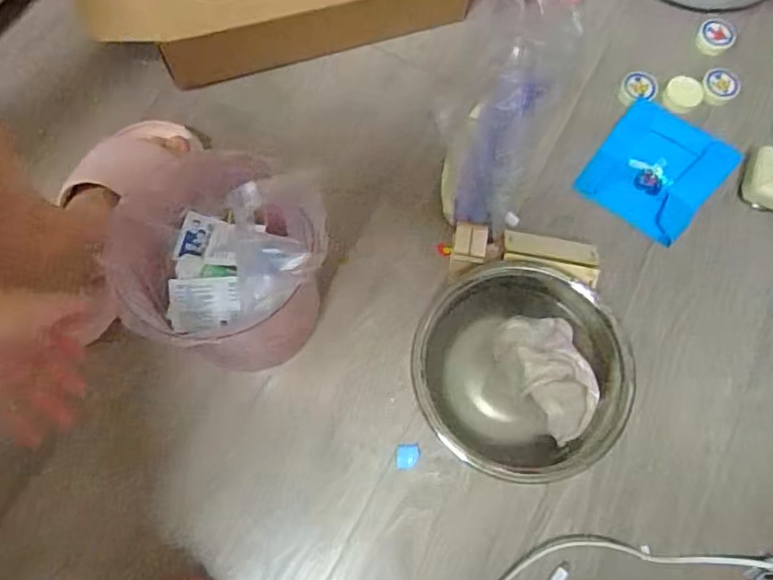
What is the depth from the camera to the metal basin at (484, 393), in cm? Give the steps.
Opposite edges: (409, 368), (635, 368)
Actual span across the view ≈ 21.5 cm
Span in the image = 635 − 409 = 226 px
Focal length ≈ 610 px
Depth = focal length × actual span ÷ span in the image = 610 × 21.5 ÷ 226 = 58.0 cm
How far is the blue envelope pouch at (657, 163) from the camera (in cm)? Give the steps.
Opposite edges: (692, 124), (623, 220)
Actual span across the view ≈ 13.2 cm
Span in the image = √((692 − 623)² + (220 − 124)²) = 118 px
Depth = focal length × actual span ÷ span in the image = 610 × 13.2 ÷ 118 = 68.2 cm
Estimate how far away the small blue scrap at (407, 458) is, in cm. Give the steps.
Opposite edges: (407, 444), (407, 469)
Actual span across the view ≈ 2.5 cm
Span in the image = 469 − 444 = 25 px
Depth = focal length × actual span ÷ span in the image = 610 × 2.5 ÷ 25 = 61.0 cm
